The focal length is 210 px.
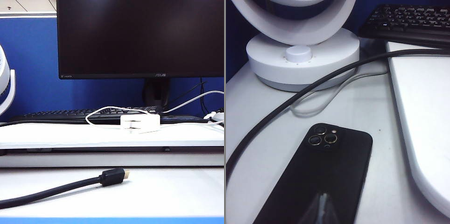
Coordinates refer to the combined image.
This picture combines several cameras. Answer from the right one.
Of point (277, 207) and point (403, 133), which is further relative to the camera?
point (403, 133)

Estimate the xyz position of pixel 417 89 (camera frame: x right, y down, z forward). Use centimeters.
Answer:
(10.0, -2.9, 26.3)

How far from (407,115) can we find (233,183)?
195 mm

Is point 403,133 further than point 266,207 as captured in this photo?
Yes

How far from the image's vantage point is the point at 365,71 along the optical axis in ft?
1.26

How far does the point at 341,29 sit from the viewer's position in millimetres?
431

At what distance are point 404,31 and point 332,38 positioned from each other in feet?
0.43

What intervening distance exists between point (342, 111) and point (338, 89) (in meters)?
0.05

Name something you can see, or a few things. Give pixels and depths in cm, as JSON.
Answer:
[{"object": "phone", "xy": [330, 177], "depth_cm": 20.5}]

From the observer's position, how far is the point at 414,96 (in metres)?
0.25

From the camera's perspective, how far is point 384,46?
0.42 metres

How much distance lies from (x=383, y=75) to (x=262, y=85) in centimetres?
20.7

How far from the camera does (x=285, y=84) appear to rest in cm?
33.8

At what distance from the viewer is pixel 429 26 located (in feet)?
1.23

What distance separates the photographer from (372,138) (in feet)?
0.81

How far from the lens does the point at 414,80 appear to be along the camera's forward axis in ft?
0.91

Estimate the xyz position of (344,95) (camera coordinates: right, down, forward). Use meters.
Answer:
(0.011, -0.026, 0.333)

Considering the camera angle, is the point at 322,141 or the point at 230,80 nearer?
the point at 322,141
